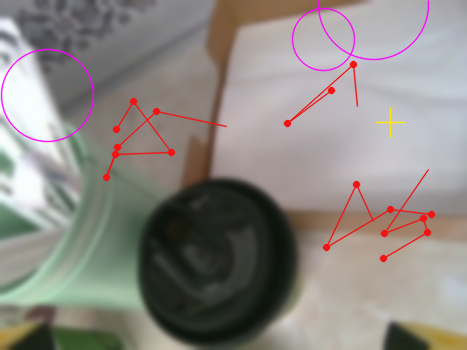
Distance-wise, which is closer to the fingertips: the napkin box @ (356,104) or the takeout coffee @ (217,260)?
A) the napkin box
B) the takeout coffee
B) the takeout coffee

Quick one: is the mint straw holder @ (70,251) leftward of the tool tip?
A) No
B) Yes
B) Yes

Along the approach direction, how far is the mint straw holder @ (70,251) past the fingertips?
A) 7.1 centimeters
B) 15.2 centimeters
A) 7.1 centimeters

